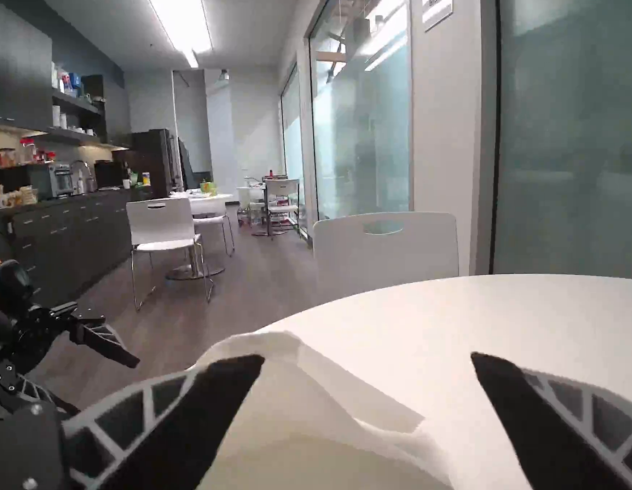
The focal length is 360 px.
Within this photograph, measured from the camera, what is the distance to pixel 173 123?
20.188 ft

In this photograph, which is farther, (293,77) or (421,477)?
(293,77)

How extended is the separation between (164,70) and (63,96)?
2.85 m

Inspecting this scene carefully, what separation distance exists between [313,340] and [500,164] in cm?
99.9

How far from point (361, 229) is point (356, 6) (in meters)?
2.09

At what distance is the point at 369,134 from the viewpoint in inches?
90.78

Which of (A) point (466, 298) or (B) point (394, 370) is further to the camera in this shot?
(A) point (466, 298)

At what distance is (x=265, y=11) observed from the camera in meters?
4.48

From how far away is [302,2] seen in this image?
12.998 feet

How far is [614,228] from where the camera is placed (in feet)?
2.31

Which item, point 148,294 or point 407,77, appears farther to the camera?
point 148,294

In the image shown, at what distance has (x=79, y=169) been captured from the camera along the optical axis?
412.3cm

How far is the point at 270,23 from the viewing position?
4.84 m

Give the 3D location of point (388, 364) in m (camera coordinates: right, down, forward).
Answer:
(0.069, 0.116, 0.330)

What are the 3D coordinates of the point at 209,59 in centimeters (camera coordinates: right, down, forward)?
(-179.5, -306.6, 584.2)

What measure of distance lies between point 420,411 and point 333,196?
329.4 cm

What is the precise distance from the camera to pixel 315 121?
4124mm

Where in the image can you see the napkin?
(334,418)
